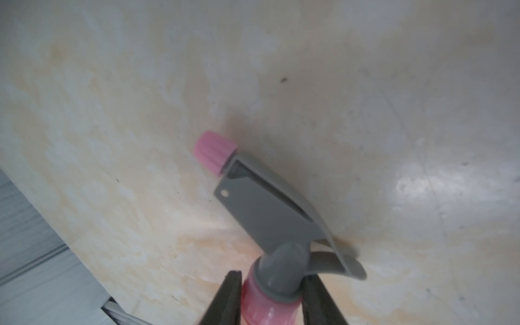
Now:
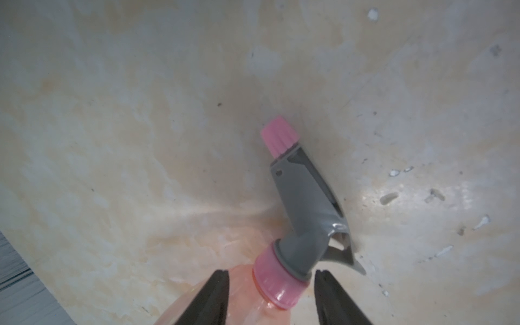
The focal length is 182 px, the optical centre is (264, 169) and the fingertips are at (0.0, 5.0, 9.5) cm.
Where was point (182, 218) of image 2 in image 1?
[217, 221]
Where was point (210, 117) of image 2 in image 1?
[266, 98]
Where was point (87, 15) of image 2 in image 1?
out of view
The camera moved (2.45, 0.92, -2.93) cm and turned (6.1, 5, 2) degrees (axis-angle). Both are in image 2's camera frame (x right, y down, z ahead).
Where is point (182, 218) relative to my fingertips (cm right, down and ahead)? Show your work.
Match in image 1: (217, 221)
Lens distortion: small
Corrected for the turn = (217, 221) rotated by (-6.1, -5, -2) degrees = (200, 247)
Disparity in y = 247 − 218 = 29 px
Pixels from centre = 247 − 169 = 78 px
Depth = (focal length × move down − pixels from centre × move ahead) ÷ disparity = (182 × 0.92 − 78 × (-2.93)) ÷ 29 = (167.44 − (-228.54)) ÷ 29 = 395.98 ÷ 29 = 13.7 cm
Right of the camera ≈ -6.2 cm
Down from the camera ≈ 3.5 cm
Offset = (right, down, depth) − fingertips = (-6.2, 3.5, 13.7) − (0.0, 5.0, 9.5) = (-6.2, -1.5, 4.2) cm
Would closing now pinch that exact spot? no
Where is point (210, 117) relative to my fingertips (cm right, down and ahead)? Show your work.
Match in image 1: (266, 98)
Lens distortion: small
Corrected for the turn = (266, 98) rotated by (-6.1, -5, -2) degrees = (248, 120)
Disparity in x = 248 − 210 = 38 px
Pixels from centre = 248 − 264 = -16 px
Depth = (focal length × move right − pixels from centre × move ahead) ÷ disparity = (182 × 2.45 − (-16) × (-2.93)) ÷ 38 = (445.9 − 46.88) ÷ 38 = 399.02 ÷ 38 = 10.5 cm
Right of the camera ≈ -3.1 cm
Down from the camera ≈ -2.8 cm
Offset = (right, down, depth) − fingertips = (-3.1, -2.8, 10.5) − (0.0, 5.0, 9.5) = (-3.1, -7.8, 1.0) cm
Would closing now pinch that exact spot? no
